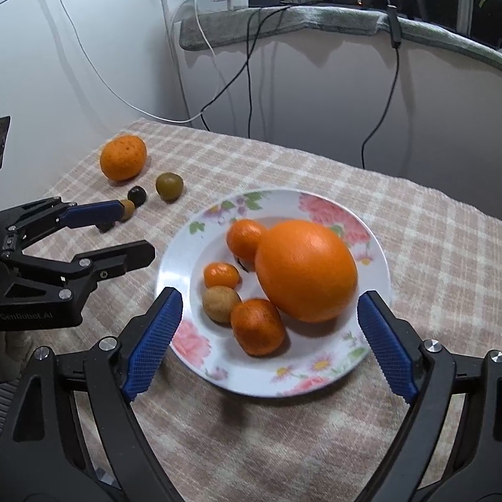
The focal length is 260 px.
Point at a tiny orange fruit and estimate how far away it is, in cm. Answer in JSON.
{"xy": [218, 273], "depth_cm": 19.7}
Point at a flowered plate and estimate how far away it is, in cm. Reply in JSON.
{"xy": [318, 354], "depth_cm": 15.3}
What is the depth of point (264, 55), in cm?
40.9
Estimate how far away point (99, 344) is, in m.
0.067
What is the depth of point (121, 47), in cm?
37.1
